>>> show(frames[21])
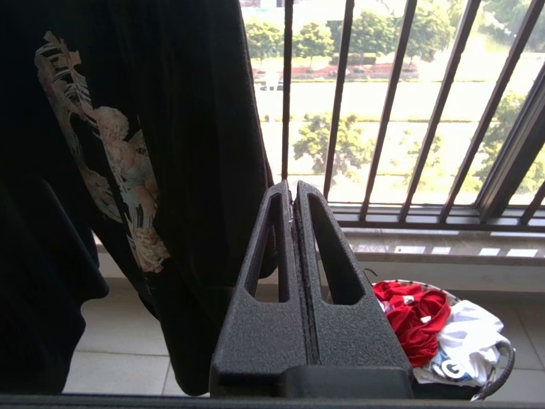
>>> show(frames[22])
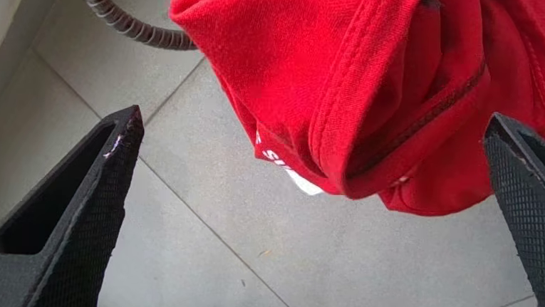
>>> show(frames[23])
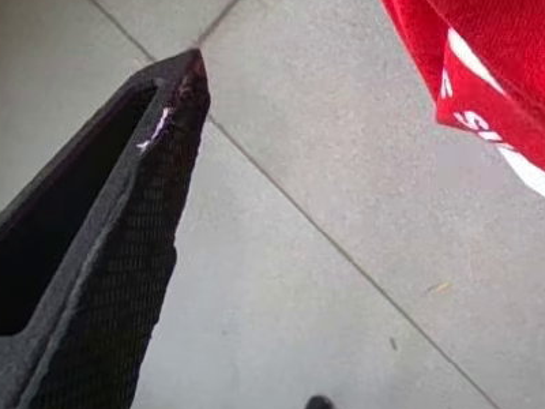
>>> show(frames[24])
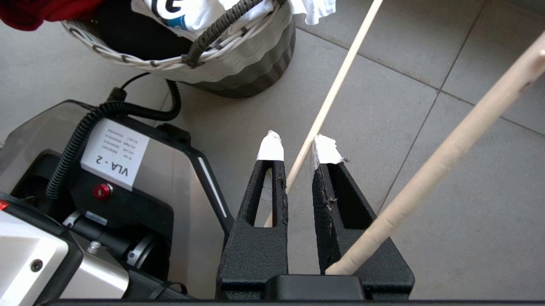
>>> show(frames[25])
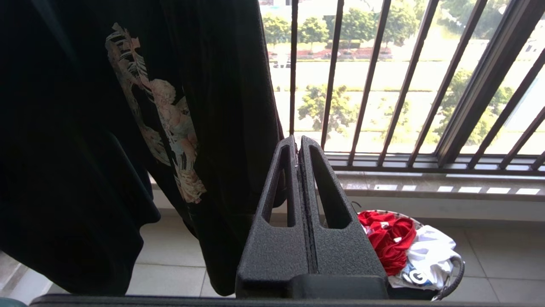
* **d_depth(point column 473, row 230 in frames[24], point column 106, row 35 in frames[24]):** 26.1 cm
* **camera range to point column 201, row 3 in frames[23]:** 76.0 cm
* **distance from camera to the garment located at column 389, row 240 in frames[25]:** 85.3 cm
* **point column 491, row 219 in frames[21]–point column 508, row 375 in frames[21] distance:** 56.6 cm
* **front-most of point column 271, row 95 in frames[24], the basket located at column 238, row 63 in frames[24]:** the basket located at column 238, row 63 in frames[24]
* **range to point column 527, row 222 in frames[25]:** 124.1 cm
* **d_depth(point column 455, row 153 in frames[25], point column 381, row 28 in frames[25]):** 33.3 cm
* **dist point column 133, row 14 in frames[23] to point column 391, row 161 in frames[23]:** 26.2 cm
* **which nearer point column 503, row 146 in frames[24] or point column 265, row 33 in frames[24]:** point column 265, row 33 in frames[24]
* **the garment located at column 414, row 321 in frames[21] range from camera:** 86.5 cm
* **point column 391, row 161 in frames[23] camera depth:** 76.0 cm
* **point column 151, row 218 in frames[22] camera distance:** 89.8 cm
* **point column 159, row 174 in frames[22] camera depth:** 83.5 cm
